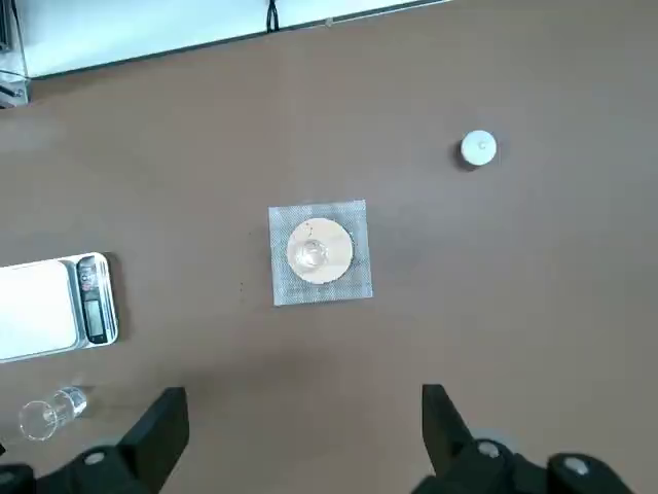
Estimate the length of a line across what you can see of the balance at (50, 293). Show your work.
Real size: about 14.5 cm
Edges: (45, 260), (60, 351)
Size in pixels = sqrt((60 - 45)^2 + (351 - 260)^2) = 92 px
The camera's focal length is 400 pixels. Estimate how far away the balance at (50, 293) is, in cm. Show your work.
Depth = focal length * real size / size in pixels = 400 * 14.5 / 92 = 63.0 cm
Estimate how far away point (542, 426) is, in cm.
61.7
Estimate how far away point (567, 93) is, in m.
0.617
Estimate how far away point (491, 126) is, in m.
0.622
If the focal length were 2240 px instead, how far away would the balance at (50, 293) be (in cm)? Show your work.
Depth = focal length * real size / size in pixels = 2240 * 14.5 / 92 = 353.0 cm
